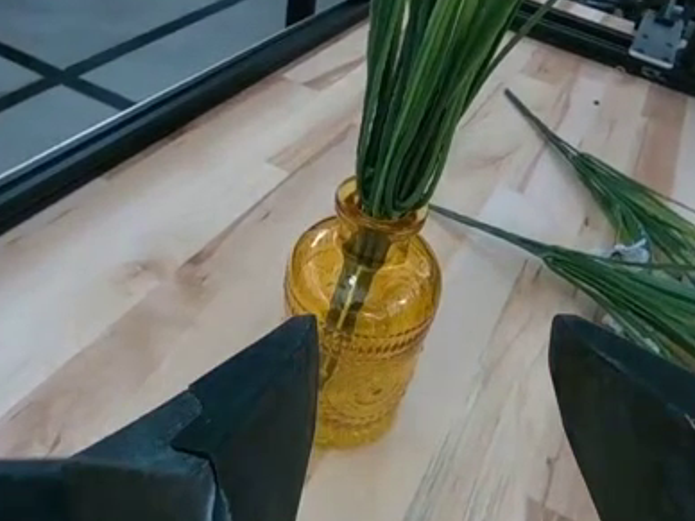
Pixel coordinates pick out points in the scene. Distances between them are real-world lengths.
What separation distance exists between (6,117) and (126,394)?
1871mm

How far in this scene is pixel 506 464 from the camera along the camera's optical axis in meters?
0.281

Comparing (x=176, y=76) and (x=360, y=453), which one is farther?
(x=176, y=76)

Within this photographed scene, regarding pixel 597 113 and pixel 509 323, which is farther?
pixel 597 113

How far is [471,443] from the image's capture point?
28.7cm

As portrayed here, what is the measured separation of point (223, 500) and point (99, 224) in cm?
33.2

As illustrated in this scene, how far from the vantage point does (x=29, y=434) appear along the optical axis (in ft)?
0.863

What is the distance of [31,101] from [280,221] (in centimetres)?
186.4

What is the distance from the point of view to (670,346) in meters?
0.334

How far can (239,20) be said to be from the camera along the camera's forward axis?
255.2 cm

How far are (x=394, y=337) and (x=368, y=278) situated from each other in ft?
0.086

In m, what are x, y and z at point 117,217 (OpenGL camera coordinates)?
(-0.142, 0.027, -0.367)

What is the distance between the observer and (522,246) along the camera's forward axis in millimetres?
398

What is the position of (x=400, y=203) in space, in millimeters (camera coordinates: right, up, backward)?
(18, 19, -193)

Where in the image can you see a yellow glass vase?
[362,337]

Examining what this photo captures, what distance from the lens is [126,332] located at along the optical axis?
308 millimetres

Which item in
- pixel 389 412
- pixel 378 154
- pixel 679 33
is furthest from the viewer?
pixel 679 33

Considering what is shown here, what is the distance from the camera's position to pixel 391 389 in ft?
0.819
